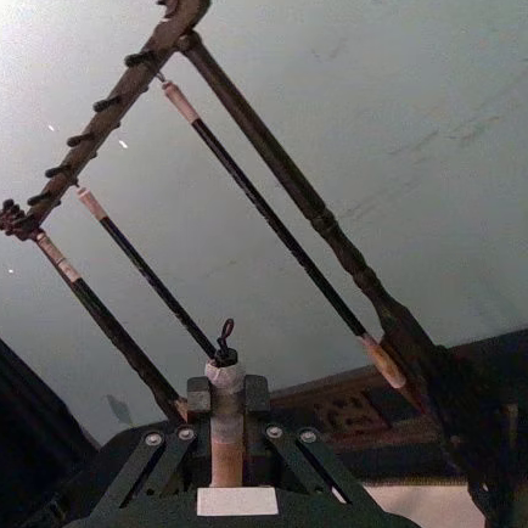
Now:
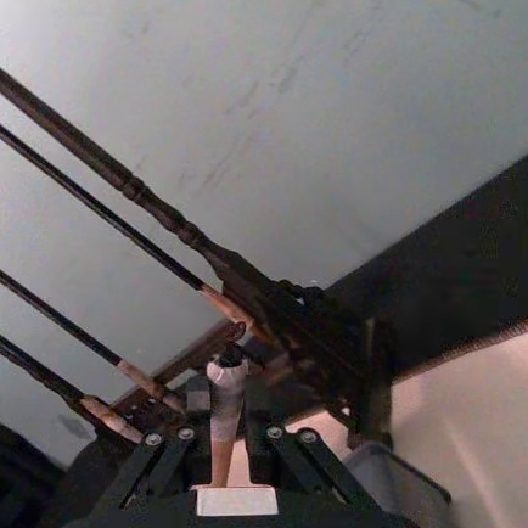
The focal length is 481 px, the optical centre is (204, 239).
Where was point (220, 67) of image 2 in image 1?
[402, 108]
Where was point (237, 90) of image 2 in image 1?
[412, 134]
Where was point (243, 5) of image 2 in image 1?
[451, 52]
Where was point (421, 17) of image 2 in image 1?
out of view
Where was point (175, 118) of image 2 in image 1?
[335, 146]
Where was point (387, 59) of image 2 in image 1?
out of view
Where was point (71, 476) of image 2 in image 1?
[106, 456]
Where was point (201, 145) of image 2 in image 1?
[352, 178]
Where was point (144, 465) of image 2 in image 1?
on the gripper
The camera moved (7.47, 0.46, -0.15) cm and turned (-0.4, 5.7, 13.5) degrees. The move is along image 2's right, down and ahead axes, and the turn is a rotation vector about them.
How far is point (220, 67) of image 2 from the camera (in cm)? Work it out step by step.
In image 1: (402, 108)
Lens distortion: small
Corrected for the turn = (402, 108) rotated by (0.4, -5.7, -13.5) degrees = (314, 73)
Parallax in x = 314 - 220 = 94 px
Pixels from centre = 314 - 204 = 110 px
Depth = (focal length * move right - pixels from centre * move ahead) / parallax = (481 * 7.47 - 110 * (-0.15)) / 94 = (3593.07 - (-16.5)) / 94 = 3609.57 / 94 = 38.4 cm
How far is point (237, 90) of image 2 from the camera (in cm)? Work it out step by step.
In image 1: (412, 134)
Lens distortion: small
Corrected for the turn = (412, 134) rotated by (0.4, -5.7, -13.5) degrees = (329, 95)
Parallax in x = 329 - 237 = 92 px
Pixels from centre = 329 - 204 = 125 px
Depth = (focal length * move right - pixels from centre * move ahead) / parallax = (481 * 7.47 - 125 * (-0.15)) / 92 = (3593.07 - (-18.75)) / 92 = 3611.82 / 92 = 39.3 cm
